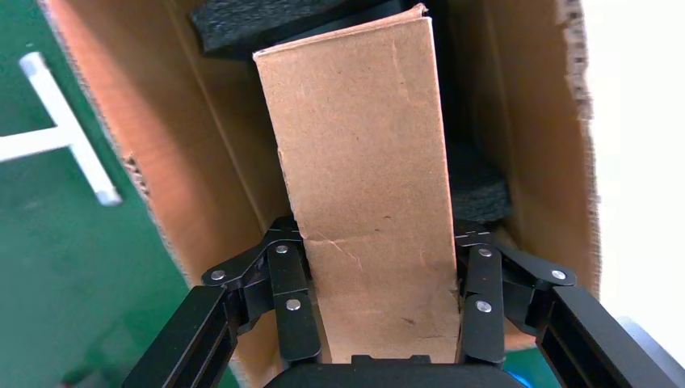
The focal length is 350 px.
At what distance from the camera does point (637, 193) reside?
1.211 ft

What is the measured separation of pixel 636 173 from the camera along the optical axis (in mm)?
359

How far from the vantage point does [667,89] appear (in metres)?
0.320

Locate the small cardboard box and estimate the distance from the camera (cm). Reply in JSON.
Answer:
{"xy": [363, 178], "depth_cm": 11.4}

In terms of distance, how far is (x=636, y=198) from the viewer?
1.219ft

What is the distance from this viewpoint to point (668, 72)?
0.314 metres

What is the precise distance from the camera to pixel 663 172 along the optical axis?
0.356m

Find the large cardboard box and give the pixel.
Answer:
(121,121)

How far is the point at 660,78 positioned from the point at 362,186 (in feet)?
1.185

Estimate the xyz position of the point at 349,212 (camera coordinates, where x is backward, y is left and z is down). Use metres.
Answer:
(-0.119, -0.002, 0.005)

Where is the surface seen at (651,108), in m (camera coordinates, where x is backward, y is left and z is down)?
(-0.329, -0.291, -0.085)

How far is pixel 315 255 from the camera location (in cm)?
12.6

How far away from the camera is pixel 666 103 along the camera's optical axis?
12.83 inches
